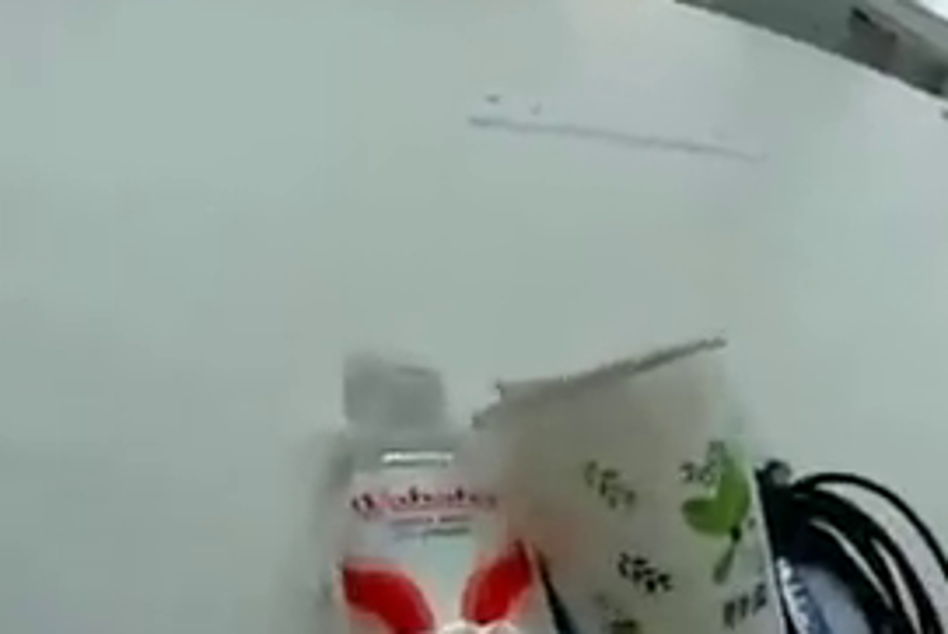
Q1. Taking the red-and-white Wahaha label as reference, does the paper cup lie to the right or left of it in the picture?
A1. Right

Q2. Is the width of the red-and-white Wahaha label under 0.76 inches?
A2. No

